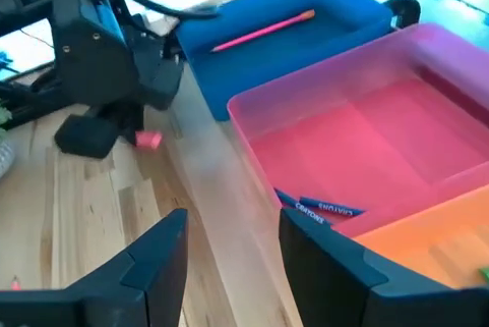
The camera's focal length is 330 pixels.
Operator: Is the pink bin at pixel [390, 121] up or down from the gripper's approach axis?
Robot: For pointing at the pink bin at pixel [390, 121], the required vertical shift in gripper coordinates is down.
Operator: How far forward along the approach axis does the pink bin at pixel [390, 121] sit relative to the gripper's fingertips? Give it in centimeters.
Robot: 27.8 cm in the pointing direction.
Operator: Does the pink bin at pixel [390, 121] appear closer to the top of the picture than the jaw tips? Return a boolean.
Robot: True.
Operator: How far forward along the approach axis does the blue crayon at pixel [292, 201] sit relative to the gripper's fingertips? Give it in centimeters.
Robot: 21.1 cm in the pointing direction.
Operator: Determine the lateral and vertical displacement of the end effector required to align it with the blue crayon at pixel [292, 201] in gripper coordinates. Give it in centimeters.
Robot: It's 7.8 cm to the right and 10.0 cm down in the gripper's frame.
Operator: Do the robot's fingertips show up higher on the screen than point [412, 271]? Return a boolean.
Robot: True.
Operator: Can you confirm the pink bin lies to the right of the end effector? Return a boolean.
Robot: true
